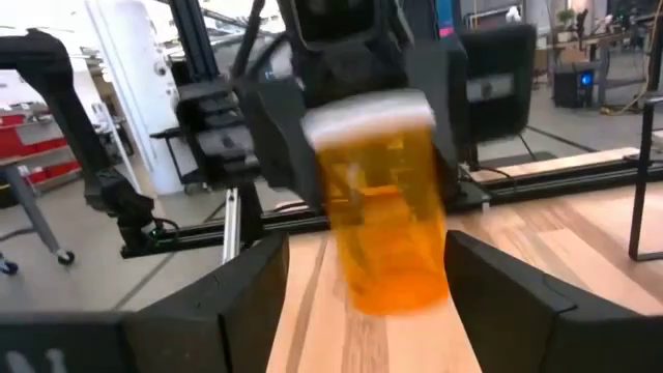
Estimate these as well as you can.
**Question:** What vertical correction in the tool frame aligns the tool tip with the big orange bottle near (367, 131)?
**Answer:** 1.3 inches up

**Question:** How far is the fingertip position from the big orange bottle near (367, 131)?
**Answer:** 1.6 inches

